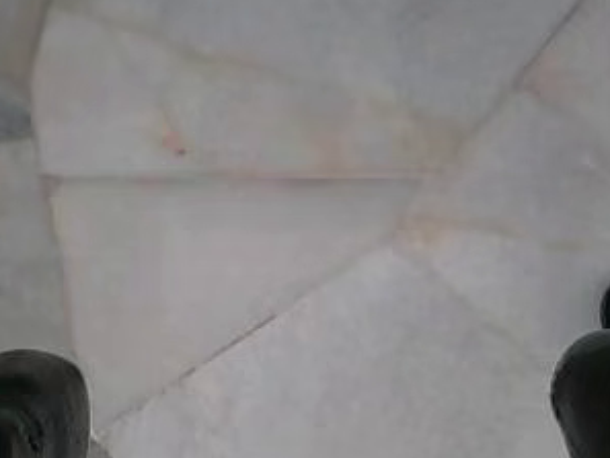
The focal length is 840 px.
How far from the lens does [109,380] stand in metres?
0.723

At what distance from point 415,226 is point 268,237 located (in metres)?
0.120

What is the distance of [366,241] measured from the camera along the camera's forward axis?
0.662m

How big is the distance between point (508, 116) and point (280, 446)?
12.43 inches

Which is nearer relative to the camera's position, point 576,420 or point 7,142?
point 576,420

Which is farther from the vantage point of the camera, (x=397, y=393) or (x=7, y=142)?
(x=7, y=142)

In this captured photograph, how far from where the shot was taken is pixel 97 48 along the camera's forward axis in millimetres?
730

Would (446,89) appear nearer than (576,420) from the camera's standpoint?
No

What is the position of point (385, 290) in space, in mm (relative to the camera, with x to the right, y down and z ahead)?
(63, 50, 656)

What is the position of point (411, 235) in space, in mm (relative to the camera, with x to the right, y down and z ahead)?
(83, 7, 653)

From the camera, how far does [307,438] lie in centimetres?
67.0

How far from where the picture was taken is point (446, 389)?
2.102 ft

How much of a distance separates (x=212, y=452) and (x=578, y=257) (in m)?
0.334

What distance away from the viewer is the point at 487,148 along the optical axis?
0.640 metres

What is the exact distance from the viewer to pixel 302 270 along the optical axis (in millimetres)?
675

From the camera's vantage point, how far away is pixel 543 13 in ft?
2.084

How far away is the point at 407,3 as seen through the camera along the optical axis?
659 mm

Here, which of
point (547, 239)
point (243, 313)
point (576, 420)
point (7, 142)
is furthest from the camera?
point (7, 142)

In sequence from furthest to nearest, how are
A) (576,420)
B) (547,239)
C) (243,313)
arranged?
(243,313)
(547,239)
(576,420)

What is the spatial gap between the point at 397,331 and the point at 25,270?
345mm

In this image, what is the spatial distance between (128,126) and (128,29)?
0.264 ft

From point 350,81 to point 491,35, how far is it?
0.360 feet

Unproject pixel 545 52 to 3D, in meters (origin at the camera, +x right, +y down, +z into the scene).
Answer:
(0.175, -0.127, 0.633)
